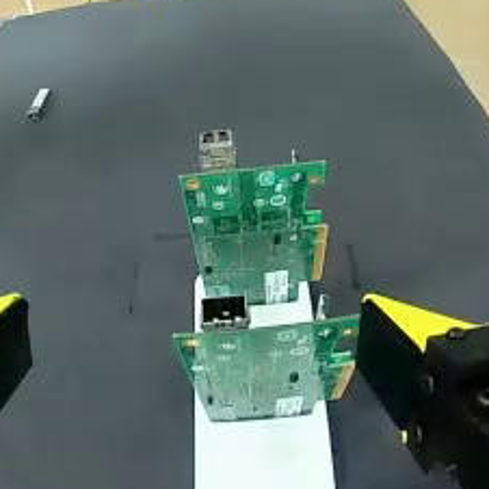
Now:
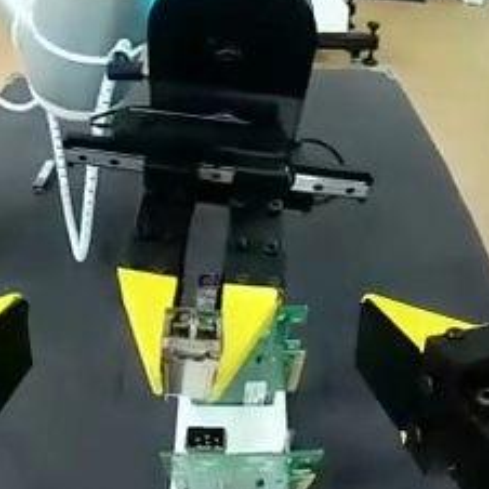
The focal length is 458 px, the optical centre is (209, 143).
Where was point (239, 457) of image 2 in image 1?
[266, 334]
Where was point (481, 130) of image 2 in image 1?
[480, 50]
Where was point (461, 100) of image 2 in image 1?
[458, 21]
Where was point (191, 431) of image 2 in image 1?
[207, 302]
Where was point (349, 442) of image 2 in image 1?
hidden
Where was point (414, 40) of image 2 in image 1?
out of view
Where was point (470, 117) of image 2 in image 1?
[468, 37]
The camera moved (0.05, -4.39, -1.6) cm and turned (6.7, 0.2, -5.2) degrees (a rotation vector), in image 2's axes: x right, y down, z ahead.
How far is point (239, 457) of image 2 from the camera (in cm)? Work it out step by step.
Same point in image 1: (266, 334)
Lens distortion: too large to triangulate
Depth by eye ≈ 14.8 cm
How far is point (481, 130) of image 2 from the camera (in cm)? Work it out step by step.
Same point in image 1: (480, 50)
Lens distortion: too large to triangulate
Depth by eye ≈ 184.7 cm
